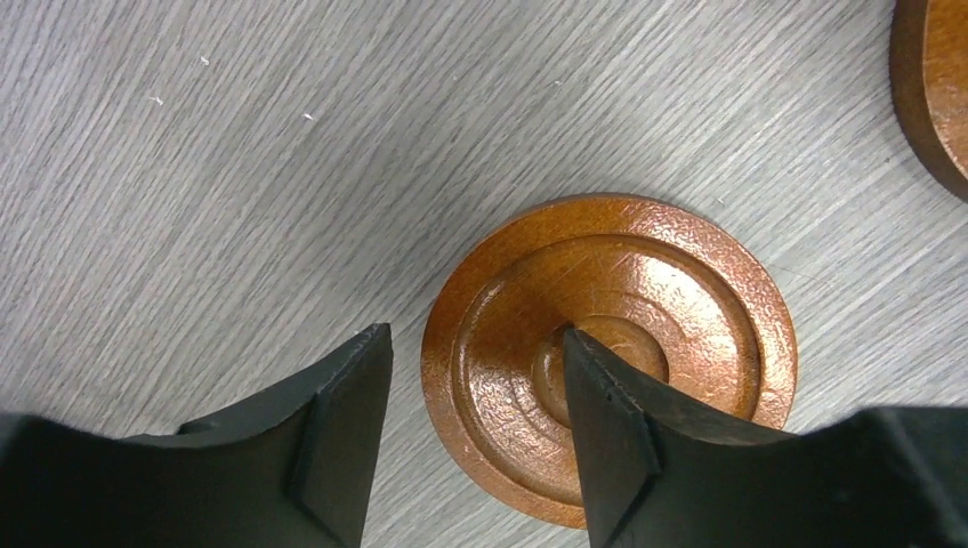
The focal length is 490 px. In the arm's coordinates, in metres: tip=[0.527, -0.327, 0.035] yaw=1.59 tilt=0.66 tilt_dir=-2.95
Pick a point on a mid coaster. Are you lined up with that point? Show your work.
Mid coaster: at (606, 263)
Spot straight below the gripper: (475, 335)
Offset right in the picture ≈ 0.037 m
Offset up in the picture ≈ 0.023 m
Picture right, in the arm's axes = (cos(yaw), sin(yaw)) = (cos(1.59), sin(1.59)) = (-0.019, 1.000)
Picture up, in the arm's axes = (-sin(yaw), cos(yaw)) = (-1.000, -0.019)
Move = offset right × picture right + offset up × picture up = 0.037 × (-0.019, 1.000) + 0.023 × (-1.000, -0.019) = (-0.024, 0.037) m
New position = tip + move = (0.527, -0.327) + (-0.024, 0.037) = (0.503, -0.290) m
Distance to move = √((-0.024)² + 0.037²) = 0.044 m
Lined up (within 0.02 m)? 0.044 ≥ 0.02, so no
